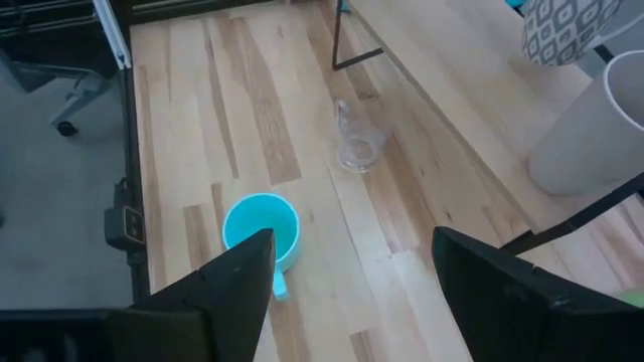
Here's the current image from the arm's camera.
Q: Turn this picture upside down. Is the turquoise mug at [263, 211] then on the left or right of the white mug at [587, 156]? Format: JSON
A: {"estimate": "right"}
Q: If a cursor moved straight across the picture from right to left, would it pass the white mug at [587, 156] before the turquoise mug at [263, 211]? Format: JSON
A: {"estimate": "yes"}
